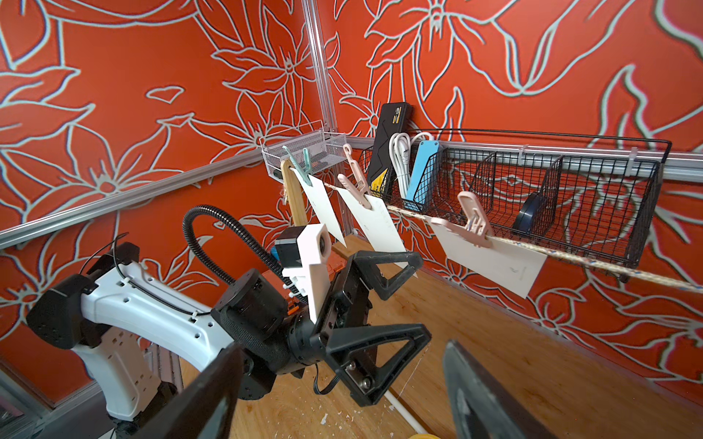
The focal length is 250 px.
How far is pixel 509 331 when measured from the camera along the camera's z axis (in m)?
0.592

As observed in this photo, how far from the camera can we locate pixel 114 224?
0.638 meters

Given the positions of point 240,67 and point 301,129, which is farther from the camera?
point 301,129

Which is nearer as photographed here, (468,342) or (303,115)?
(468,342)

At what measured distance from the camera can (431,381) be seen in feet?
1.735

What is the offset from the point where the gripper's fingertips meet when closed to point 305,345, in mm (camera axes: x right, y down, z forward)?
(-43, 84, 175)

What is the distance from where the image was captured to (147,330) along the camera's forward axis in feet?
1.130

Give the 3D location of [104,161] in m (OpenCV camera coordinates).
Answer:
(-0.585, -0.118, 0.599)

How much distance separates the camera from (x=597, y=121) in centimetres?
40.1

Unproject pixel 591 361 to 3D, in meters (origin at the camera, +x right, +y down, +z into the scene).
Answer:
(0.510, 0.284, 0.506)

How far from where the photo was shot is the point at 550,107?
441 mm

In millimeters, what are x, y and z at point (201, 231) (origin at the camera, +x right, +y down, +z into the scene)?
(-448, 52, 774)

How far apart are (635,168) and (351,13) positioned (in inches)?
27.88

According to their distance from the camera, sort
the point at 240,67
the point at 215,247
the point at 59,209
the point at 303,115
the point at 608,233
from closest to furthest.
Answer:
the point at 608,233, the point at 59,209, the point at 240,67, the point at 215,247, the point at 303,115

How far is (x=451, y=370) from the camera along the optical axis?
0.089m

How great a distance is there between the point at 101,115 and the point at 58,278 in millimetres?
385

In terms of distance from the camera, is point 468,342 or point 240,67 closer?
point 468,342

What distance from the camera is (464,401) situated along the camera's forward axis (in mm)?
82

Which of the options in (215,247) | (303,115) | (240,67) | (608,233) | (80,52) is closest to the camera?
(608,233)

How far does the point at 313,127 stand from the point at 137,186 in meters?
0.566

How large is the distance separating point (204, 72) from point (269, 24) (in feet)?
0.813

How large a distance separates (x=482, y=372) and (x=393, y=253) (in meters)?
0.237

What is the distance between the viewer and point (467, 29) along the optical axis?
0.495m

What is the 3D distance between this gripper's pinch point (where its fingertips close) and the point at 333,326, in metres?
0.167

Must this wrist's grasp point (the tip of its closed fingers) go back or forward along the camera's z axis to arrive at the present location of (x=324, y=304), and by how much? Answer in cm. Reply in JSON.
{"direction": "forward", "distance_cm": 17.3}

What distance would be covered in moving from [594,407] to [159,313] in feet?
2.433

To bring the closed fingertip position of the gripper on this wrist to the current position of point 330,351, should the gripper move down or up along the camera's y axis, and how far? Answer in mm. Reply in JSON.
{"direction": "down", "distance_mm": 62}
